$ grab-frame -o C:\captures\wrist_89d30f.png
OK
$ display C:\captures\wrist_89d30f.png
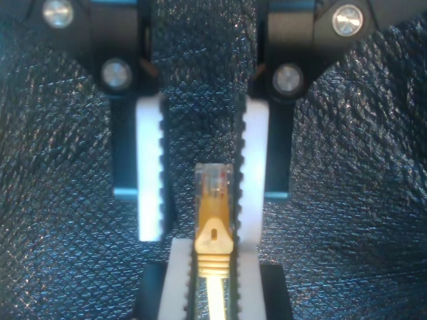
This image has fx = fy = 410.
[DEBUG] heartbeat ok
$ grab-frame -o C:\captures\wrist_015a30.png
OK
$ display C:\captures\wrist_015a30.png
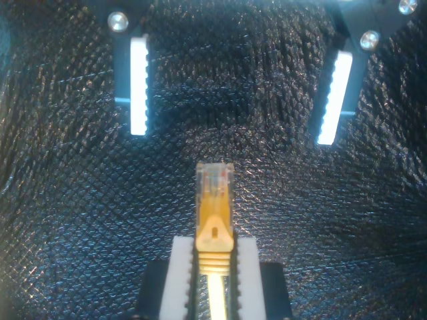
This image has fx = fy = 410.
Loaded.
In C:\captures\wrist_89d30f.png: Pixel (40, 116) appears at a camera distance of 441mm.
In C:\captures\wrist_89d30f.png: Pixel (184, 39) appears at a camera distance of 441mm.
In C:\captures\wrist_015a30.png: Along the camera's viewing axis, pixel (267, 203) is 454mm out.
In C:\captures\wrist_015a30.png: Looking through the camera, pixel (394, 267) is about 453mm away.
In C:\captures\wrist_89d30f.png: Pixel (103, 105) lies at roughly 442mm from the camera.
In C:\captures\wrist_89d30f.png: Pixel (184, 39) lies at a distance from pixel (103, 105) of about 111mm.
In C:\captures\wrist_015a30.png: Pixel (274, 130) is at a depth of 459mm.
